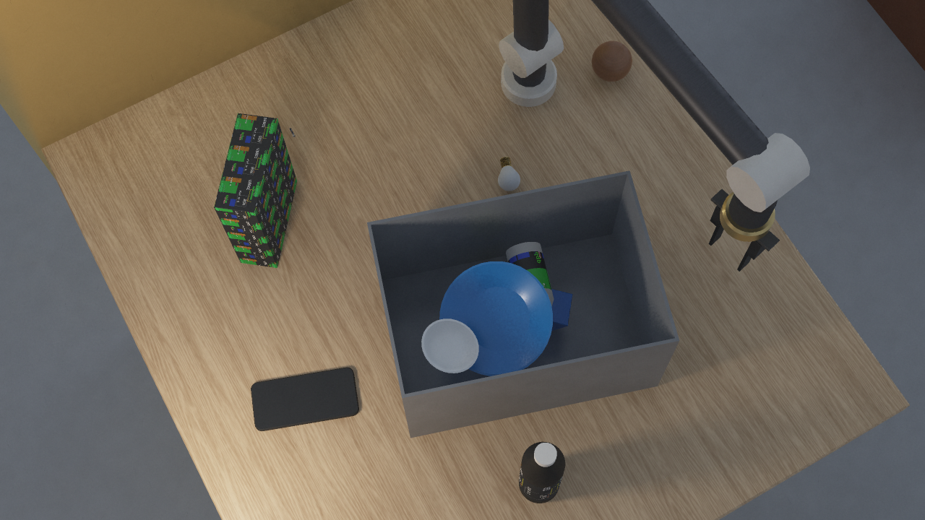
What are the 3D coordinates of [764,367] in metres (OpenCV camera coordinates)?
(0.458, 0.163, 1.867)

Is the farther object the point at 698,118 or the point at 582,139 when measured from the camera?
the point at 582,139

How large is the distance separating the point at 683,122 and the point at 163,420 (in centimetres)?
137.8

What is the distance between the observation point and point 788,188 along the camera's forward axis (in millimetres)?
1541

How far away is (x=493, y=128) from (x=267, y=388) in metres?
0.563

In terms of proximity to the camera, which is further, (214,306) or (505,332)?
(214,306)

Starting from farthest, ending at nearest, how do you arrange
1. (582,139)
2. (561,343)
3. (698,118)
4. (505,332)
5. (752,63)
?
(752,63)
(582,139)
(561,343)
(505,332)
(698,118)

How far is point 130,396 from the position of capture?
2.757 m

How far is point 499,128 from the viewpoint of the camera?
202.6cm

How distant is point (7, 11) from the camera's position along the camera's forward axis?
1.713 m

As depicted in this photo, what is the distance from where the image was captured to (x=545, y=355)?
6.152 feet

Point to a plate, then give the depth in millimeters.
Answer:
[501, 315], 1740 millimeters

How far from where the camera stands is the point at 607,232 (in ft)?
6.363

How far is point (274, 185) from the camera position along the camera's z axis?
72.28 inches

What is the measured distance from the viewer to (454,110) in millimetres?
2039

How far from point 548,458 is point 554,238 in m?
0.413

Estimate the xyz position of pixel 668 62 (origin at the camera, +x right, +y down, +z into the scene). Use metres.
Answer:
(0.262, -0.251, 1.564)

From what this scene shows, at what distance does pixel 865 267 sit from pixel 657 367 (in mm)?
1283

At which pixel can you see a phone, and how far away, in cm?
(304,399), 184.9 cm
